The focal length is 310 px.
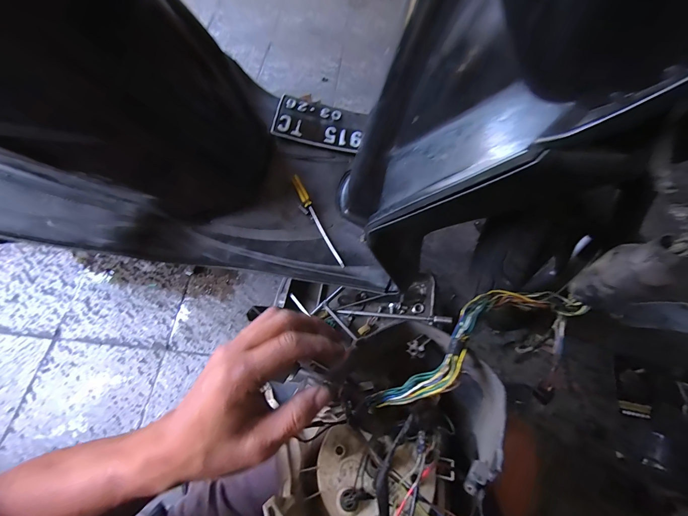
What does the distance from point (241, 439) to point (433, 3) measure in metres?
0.362

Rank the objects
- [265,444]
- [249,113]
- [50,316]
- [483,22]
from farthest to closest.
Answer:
[50,316], [249,113], [483,22], [265,444]

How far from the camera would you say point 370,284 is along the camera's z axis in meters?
0.489

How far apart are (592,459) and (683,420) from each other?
17.0 cm

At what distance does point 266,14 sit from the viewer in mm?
1274

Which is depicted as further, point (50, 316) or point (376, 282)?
point (50, 316)

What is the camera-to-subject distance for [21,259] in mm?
830

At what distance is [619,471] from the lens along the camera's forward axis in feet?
1.836

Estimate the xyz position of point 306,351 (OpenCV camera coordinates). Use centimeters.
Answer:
(-2.6, 6.6, 21.6)

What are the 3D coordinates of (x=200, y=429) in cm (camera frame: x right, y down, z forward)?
(-9.4, 11.2, 20.0)

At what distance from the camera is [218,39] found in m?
1.217

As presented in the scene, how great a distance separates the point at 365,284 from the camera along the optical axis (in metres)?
0.491

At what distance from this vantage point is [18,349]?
72.7 centimetres

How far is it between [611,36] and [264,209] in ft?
1.441

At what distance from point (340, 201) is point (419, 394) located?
0.374 metres

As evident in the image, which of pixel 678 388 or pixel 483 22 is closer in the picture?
pixel 483 22

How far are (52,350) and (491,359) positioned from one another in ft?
3.302

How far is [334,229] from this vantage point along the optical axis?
1.710 ft

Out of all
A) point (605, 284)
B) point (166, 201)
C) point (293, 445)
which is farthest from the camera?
point (166, 201)

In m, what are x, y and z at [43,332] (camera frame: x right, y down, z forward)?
(-0.730, 0.182, 0.744)

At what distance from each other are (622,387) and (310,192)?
70.8 cm

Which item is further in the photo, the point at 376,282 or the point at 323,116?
the point at 323,116

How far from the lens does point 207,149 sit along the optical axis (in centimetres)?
50.8
